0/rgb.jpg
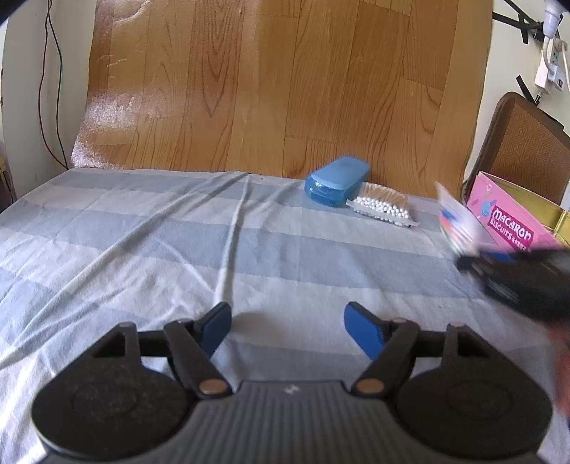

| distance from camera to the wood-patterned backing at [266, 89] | 14.5 in |
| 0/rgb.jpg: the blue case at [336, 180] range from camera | 12.0 in |
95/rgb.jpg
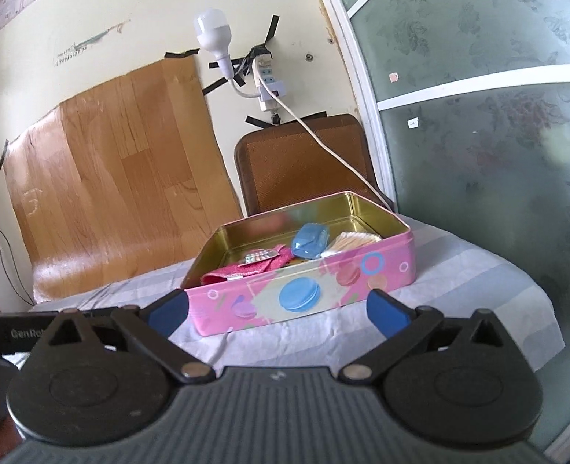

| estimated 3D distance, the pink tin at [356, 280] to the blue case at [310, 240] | 5.4 in |
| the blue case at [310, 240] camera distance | 16.4 in |
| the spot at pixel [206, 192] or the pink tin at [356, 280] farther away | The spot at pixel [206, 192] |
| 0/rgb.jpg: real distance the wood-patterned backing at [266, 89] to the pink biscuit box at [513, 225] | 16.3 in |
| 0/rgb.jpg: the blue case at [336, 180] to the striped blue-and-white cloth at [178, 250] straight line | 7.6 in |
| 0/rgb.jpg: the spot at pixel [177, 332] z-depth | 3.5 in |
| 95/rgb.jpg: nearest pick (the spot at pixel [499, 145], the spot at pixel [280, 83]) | The spot at pixel [499, 145] |
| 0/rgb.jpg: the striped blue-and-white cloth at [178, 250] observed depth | 8.1 in |
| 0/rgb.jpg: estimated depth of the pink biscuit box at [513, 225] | 10.4 in |
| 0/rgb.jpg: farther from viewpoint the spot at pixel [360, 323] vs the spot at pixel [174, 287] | The spot at pixel [174, 287] |
